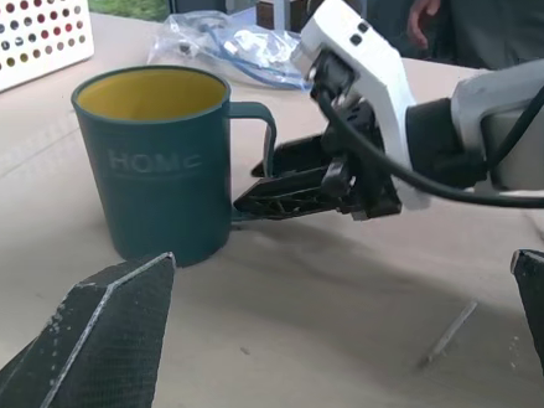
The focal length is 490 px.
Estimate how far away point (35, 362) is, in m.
0.06
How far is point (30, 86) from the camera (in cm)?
48.7
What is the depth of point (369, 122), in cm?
23.6
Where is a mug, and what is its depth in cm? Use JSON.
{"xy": [150, 180], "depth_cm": 25.0}
